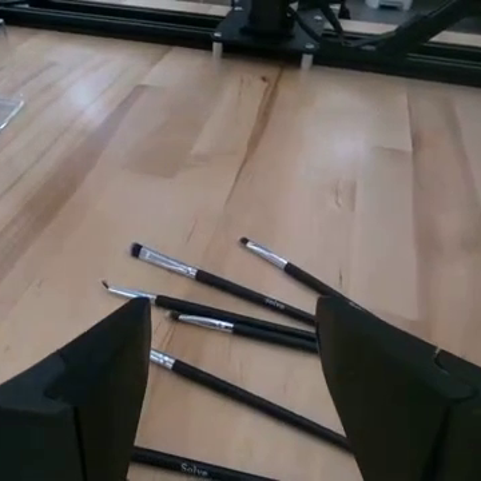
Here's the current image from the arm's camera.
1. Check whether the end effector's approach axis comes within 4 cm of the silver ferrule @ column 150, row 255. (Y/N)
N.
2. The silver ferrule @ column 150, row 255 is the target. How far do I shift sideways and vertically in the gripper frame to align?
4.0 cm left, 4.4 cm down.
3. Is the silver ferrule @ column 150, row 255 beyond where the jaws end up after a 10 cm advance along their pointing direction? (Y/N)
Y.
